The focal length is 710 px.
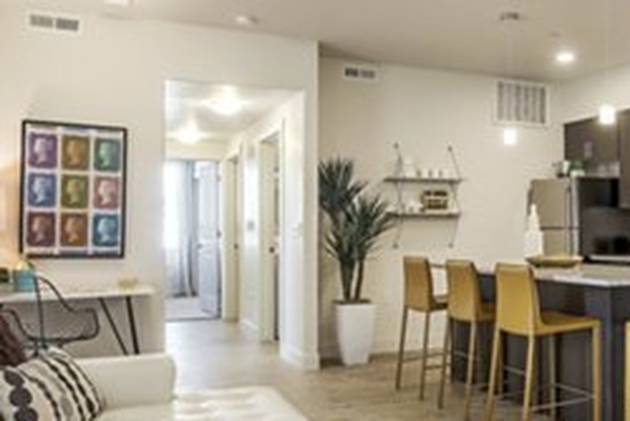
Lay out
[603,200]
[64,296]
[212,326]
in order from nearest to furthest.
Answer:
[64,296]
[603,200]
[212,326]

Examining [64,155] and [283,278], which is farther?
[283,278]

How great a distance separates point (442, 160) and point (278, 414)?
14.7 feet

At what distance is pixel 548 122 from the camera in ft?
23.9

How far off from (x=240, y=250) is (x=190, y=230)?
361 cm

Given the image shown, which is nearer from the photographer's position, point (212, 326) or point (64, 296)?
point (64, 296)

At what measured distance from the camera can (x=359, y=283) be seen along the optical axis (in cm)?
638

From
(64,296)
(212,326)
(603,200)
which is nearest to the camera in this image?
(64,296)

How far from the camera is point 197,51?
585 centimetres

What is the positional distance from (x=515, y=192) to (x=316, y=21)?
2.92m

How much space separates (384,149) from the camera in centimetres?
675

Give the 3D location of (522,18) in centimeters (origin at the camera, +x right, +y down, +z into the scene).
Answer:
(157, -145, 515)

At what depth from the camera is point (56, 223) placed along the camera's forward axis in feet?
18.2

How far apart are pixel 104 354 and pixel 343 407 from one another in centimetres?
197

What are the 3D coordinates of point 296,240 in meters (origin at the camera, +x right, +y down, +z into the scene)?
(-0.12, 0.26, 6.24)

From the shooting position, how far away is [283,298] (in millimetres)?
6694

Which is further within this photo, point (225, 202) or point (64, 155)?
point (225, 202)

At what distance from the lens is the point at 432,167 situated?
22.6 ft

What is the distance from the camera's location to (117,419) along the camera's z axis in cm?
290

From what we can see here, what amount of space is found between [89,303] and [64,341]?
0.36 meters

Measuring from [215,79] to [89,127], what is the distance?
3.23 ft

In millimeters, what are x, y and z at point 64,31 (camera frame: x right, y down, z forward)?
(-1762, -1310, 5627)

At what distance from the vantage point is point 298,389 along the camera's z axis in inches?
209
